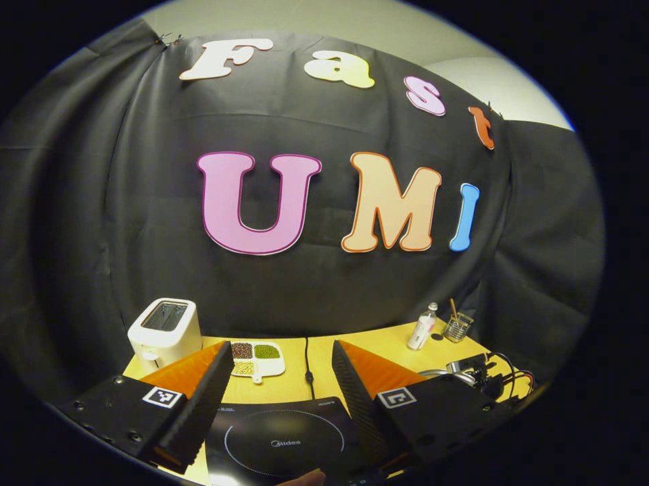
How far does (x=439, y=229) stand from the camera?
67.3 centimetres

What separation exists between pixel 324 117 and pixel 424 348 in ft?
2.822

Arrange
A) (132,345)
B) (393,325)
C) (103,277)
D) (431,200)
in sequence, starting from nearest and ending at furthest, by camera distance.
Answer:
(132,345) < (103,277) < (431,200) < (393,325)

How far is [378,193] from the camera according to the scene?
1.837 ft

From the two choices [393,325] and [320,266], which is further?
[393,325]

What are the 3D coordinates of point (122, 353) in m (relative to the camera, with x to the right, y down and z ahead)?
(-0.670, 0.446, 0.393)

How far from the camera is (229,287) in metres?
0.534

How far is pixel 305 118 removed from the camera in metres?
0.478

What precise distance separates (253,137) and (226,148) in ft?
0.244

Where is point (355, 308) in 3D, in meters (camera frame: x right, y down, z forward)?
(0.105, 0.236, 0.659)

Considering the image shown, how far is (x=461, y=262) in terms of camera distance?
0.758 m

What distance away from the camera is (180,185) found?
43.6 cm

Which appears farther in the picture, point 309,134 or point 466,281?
point 466,281

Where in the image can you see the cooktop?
(284, 442)

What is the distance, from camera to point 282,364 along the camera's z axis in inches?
18.18

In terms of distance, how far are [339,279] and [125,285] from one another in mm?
654

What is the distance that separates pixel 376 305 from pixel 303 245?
1.125 feet

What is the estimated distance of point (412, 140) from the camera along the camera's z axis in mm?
568
